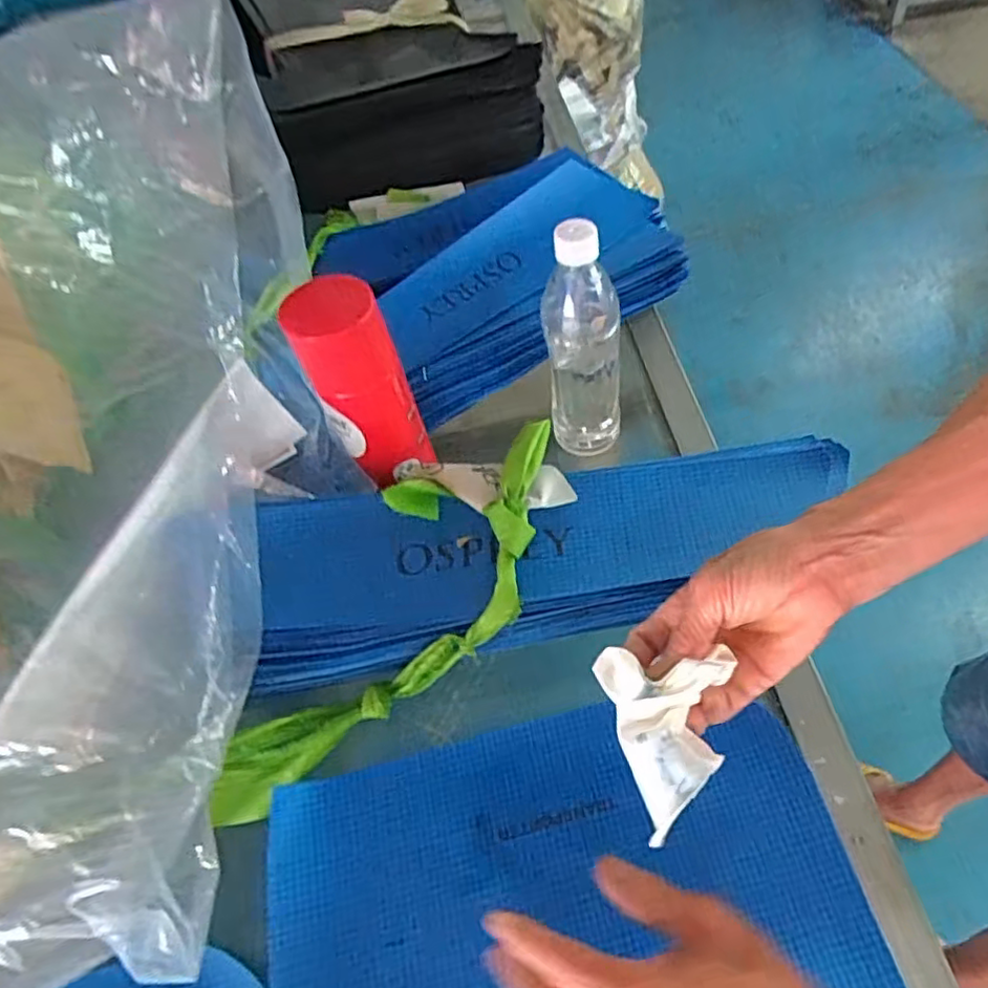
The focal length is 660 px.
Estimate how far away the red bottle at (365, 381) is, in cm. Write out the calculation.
Edges: (296, 288), (391, 484)
Actual size ~ 16.3 cm
Size in the image = sqrt((391 - 296)**2 + (484 - 288)**2) = 218 px
Distance = focal length * actual size / size in the image = 660 * 16.3 / 218 = 49.3 cm
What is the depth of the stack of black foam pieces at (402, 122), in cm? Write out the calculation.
Edges: (272, 118), (541, 64)
Actual size ~ 33.7 cm
Size in the image = sqrt((541 - 272)**2 + (118 - 64)**2) = 274 px
Distance = focal length * actual size / size in the image = 660 * 33.7 / 274 = 81.2 cm
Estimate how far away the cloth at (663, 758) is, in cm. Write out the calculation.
Edges: (721, 645), (652, 848)
Actual size ~ 10.6 cm
Size in the image = sqrt((721 - 652)**2 + (848 - 645)**2) = 214 px
Distance = focal length * actual size / size in the image = 660 * 10.6 / 214 = 32.7 cm
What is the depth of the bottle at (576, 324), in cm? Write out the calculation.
Edges: (581, 219), (580, 458)
Actual size ~ 19.2 cm
Size in the image = sqrt((581 - 580)**2 + (458 - 219)**2) = 239 px
Distance = focal length * actual size / size in the image = 660 * 19.2 / 239 = 53.0 cm
